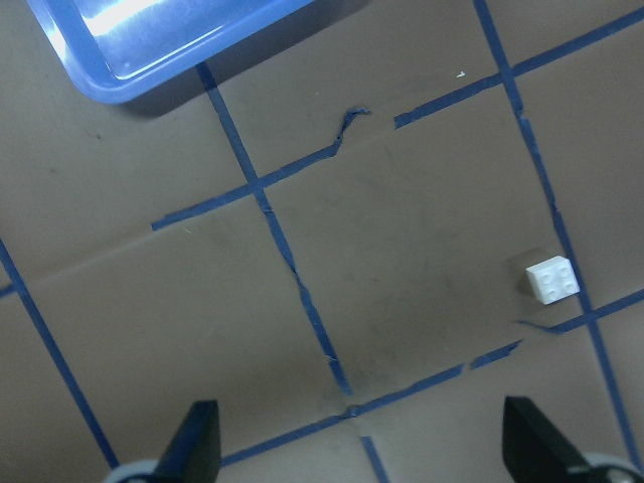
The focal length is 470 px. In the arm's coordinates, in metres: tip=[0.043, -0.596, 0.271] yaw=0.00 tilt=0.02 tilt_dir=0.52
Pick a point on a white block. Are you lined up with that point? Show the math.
White block: at (553, 281)
Spot straight below the gripper: (332, 274)
Gap right in the image ≈ 0.194 m
Gap up in the image ≈ -0.007 m
Image right, in the arm's axes = (cos(yaw), sin(yaw)) = (cos(0.00), sin(0.00)) = (1.000, 0.000)
Image up, in the arm's axes = (-sin(yaw), cos(yaw)) = (0.000, 1.000)
Move = gap right × image right + gap up × image up = 0.194 × (1.000, 0.000) + (-0.007) × (0.000, 1.000) = (0.194, -0.007) m
Goal = tip + move = (0.043, -0.596) + (0.194, -0.007) = (0.237, -0.603) m
Length of the move = √(0.194² + (-0.007)²) = 0.194 m
Lined up (within 0.02 m)? 0.194 ≥ 0.02, so no
